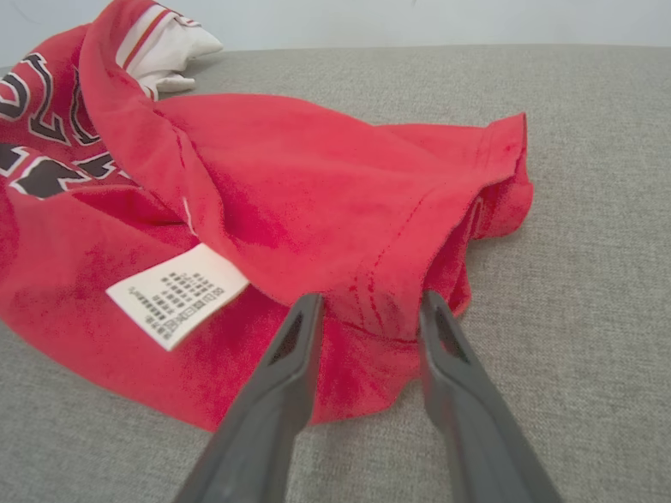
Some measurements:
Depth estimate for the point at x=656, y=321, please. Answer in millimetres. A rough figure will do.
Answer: 126
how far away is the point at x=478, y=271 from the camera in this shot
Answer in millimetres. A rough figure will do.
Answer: 155
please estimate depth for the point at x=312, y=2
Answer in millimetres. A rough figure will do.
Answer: 524
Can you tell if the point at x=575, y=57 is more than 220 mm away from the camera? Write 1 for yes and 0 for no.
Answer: 1
